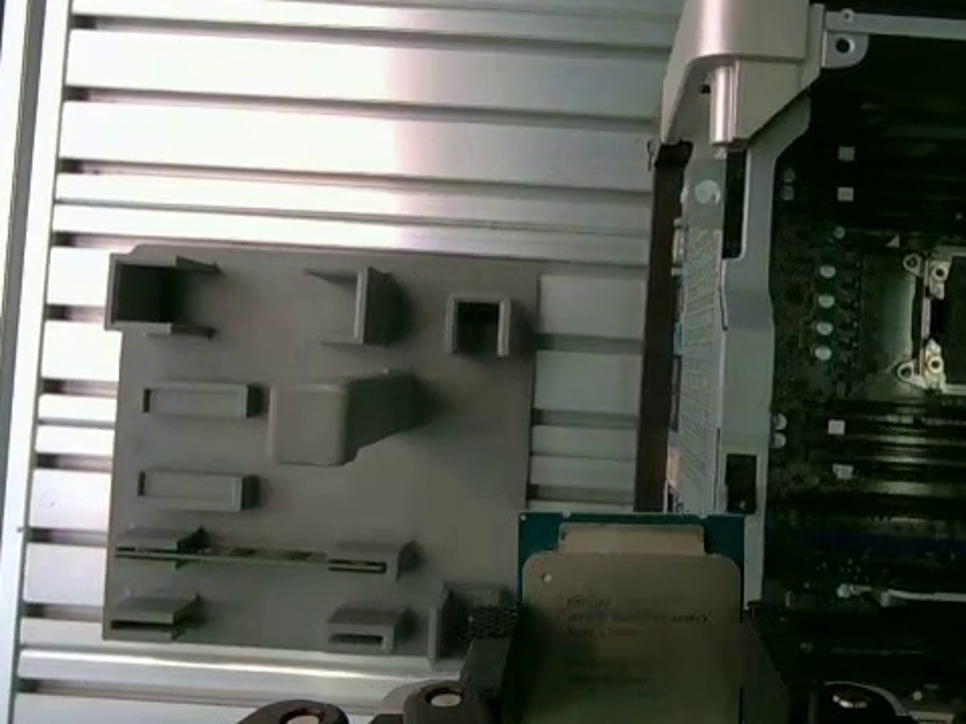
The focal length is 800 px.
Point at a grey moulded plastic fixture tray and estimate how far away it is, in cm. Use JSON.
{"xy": [325, 408], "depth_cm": 28.0}
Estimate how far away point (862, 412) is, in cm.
40.3
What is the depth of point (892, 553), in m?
0.392
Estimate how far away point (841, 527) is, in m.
0.400
